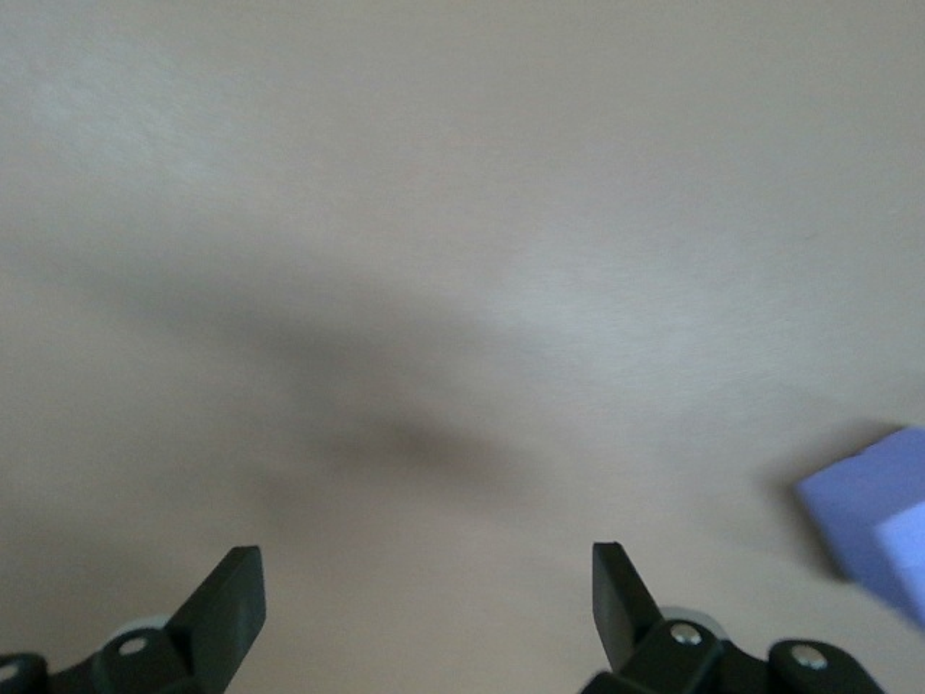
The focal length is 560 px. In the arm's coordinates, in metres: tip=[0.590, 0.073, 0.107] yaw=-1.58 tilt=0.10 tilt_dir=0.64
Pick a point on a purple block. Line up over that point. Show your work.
Purple block: at (873, 521)
Where the gripper would land: (456, 464)
Error right in the picture ~ 0.172 m
Error up in the picture ~ -0.013 m
Picture right, in the arm's axes = (cos(yaw), sin(yaw)) = (cos(-1.58), sin(-1.58)) = (-0.009, -1.000)
Picture up, in the arm's axes = (-sin(yaw), cos(yaw)) = (1.000, -0.009)
Move = error right * picture right + error up * picture up = 0.172 * (-0.009, -1.000) + (-0.013) * (1.000, -0.009) = (-0.015, -0.172) m
Target = tip + move = (0.590, 0.073) + (-0.015, -0.172) = (0.575, -0.099) m
Length of the move = sqrt((-0.015)**2 + (-0.172)**2) = 0.173 m
Lined up to begin with (within 0.02 m)? 0.173 >= 0.02, so no
